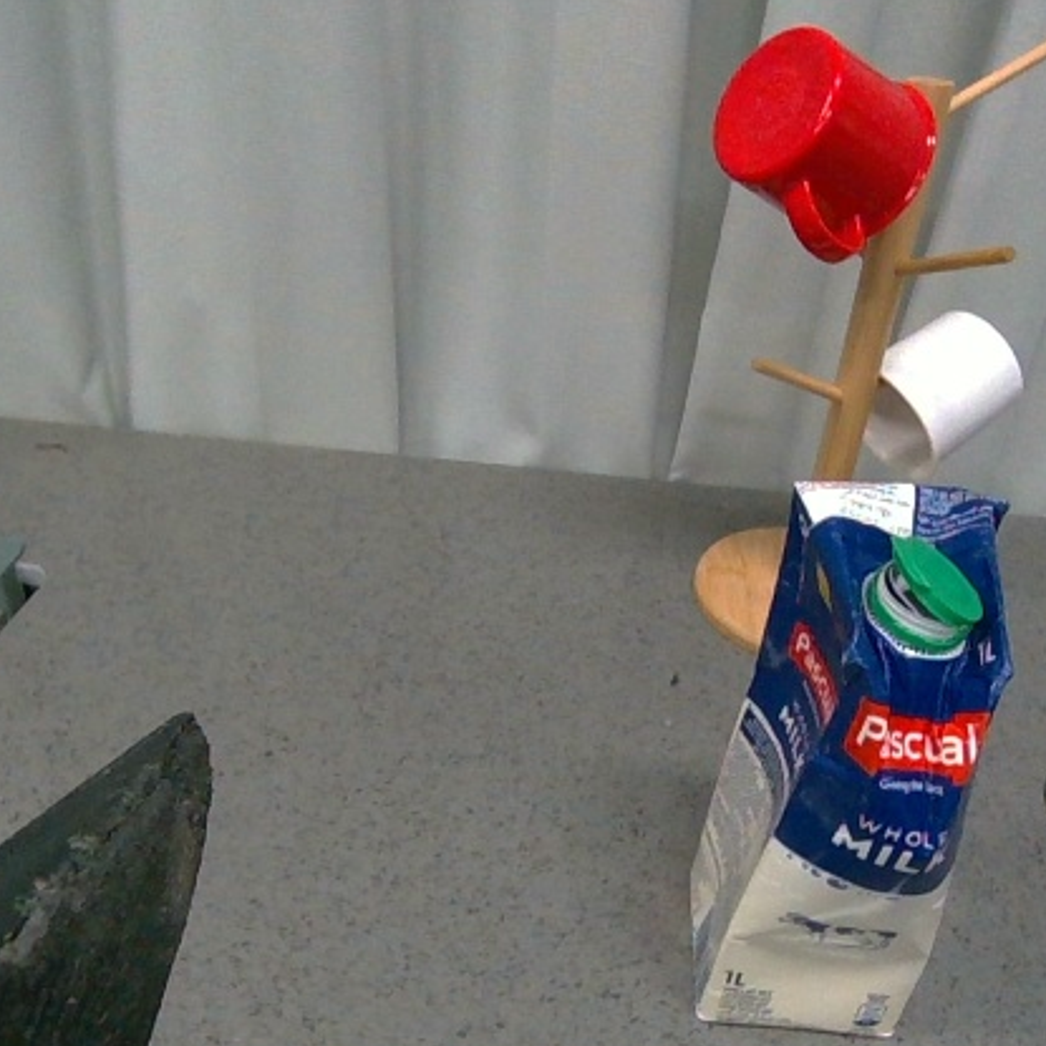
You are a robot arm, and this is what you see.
The breadth of the red cup is about 9.1 cm.
When the smooth green plastic cap and the red cup are compared by distance to the camera, the closer is the smooth green plastic cap.
